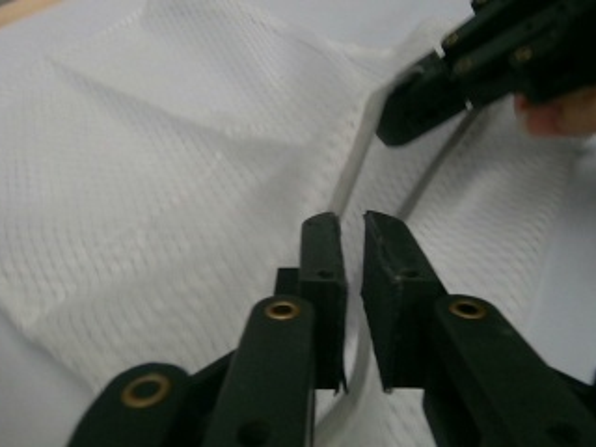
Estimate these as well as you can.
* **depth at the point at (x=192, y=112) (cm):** 27.0
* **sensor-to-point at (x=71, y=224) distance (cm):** 21.7
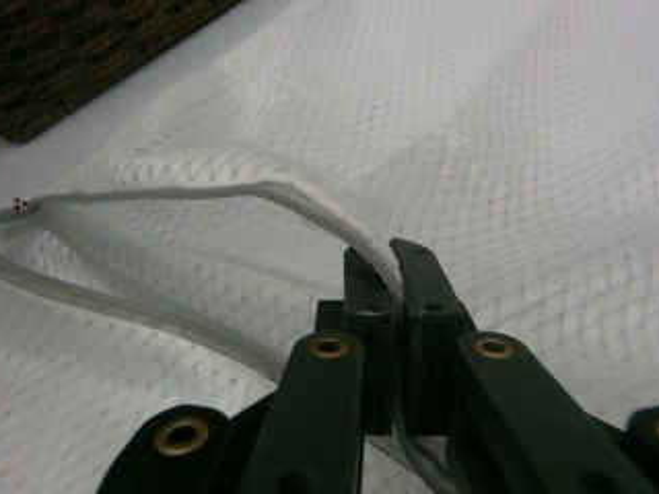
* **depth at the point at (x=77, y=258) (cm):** 17.2
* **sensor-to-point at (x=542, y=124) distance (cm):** 19.3
